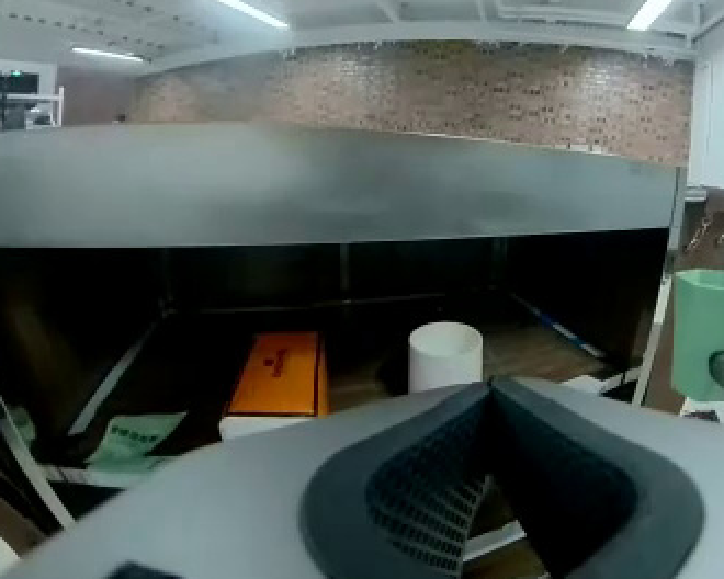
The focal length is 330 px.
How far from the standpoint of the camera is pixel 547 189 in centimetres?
23.6

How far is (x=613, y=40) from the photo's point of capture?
2.060 metres

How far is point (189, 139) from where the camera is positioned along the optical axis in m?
0.193

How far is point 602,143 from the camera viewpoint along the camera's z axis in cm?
259.8

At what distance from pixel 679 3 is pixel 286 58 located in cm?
453.4

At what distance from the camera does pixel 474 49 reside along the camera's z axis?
280.8cm

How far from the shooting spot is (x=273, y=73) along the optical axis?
12.398 feet

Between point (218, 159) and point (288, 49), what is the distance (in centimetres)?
449.0

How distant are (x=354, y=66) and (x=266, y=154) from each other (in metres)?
3.984

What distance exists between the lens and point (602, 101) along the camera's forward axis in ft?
8.022

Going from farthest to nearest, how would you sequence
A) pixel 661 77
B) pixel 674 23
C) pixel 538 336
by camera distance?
pixel 661 77 > pixel 674 23 > pixel 538 336

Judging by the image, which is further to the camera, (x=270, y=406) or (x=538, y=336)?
(x=538, y=336)

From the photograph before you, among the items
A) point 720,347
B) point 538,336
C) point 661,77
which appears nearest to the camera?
point 720,347

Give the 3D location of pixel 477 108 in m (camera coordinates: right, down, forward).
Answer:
(1.126, -1.922, 3.019)

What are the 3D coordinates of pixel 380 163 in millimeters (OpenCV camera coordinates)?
(9, -83, 213)

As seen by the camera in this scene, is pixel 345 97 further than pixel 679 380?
Yes

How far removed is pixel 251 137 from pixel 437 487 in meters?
0.202

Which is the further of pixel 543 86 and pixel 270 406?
pixel 543 86

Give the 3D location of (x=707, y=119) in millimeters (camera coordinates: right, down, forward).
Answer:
(3230, -1577, 1735)

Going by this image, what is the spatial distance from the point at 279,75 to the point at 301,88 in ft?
1.276

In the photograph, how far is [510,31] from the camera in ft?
8.220

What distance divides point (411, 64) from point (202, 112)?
3.033 m

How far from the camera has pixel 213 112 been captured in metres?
4.286
